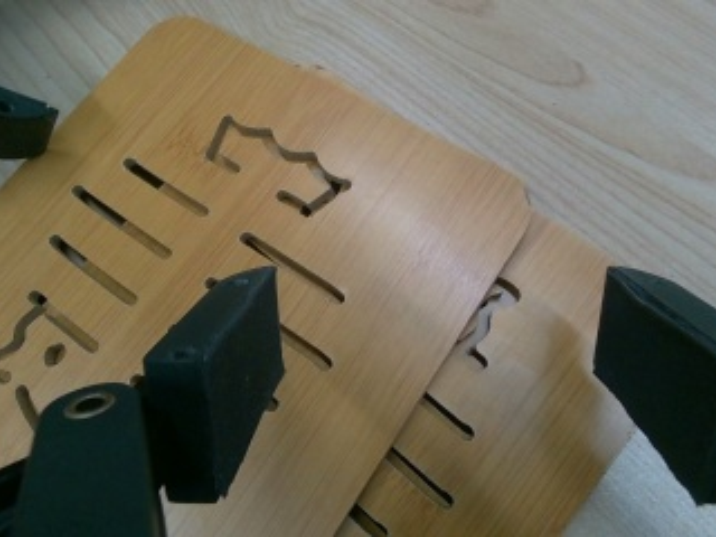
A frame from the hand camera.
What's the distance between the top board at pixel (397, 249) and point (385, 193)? Close to 0.7 inches.
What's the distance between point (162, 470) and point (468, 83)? Close to 5.3 inches.
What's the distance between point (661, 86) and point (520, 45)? Close to 1.8 inches.
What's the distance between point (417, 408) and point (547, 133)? Close to 3.5 inches.
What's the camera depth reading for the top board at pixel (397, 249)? Estimated at 5.1 inches.
